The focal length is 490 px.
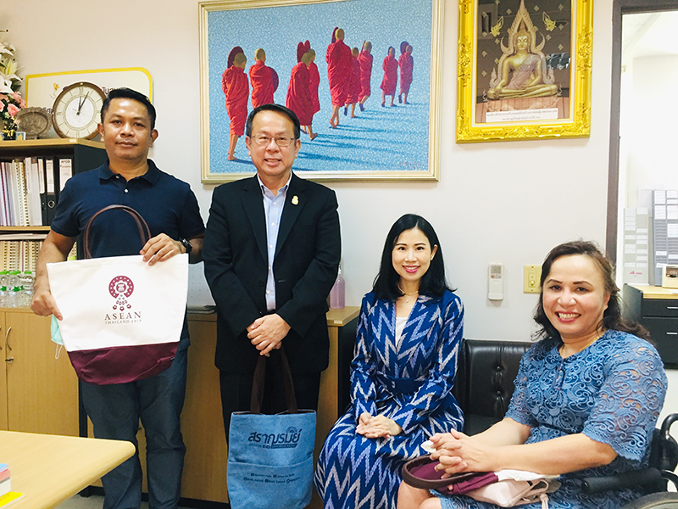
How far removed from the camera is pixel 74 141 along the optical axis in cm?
228

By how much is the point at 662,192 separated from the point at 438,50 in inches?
155

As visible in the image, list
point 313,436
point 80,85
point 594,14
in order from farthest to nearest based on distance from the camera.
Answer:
point 80,85, point 594,14, point 313,436

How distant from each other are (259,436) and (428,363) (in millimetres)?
687

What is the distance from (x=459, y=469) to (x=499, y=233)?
127cm

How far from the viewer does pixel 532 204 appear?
2248 mm

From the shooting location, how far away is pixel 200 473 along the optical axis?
2225mm

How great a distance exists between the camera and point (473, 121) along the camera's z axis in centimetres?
226

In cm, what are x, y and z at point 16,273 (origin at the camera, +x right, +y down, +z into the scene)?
(-165, 10, 250)

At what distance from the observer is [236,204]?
194 cm

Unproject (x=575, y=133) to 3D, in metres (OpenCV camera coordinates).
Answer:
(1.04, -0.53, 2.16)

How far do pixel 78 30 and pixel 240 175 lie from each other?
125 centimetres

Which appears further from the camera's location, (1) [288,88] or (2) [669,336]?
(2) [669,336]

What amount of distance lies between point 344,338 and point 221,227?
69 centimetres

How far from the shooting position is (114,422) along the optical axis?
1.91 metres

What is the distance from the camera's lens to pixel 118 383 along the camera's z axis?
5.69ft

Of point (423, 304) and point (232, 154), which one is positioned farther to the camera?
point (232, 154)

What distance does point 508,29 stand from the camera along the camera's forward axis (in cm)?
221

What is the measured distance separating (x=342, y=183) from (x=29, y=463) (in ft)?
5.80

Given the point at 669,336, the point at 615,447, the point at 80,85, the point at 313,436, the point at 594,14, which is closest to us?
the point at 615,447

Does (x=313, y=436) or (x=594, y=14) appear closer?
(x=313, y=436)

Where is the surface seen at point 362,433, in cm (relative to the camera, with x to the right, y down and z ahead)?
(8, 64, 176)

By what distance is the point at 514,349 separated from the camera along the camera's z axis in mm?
2064
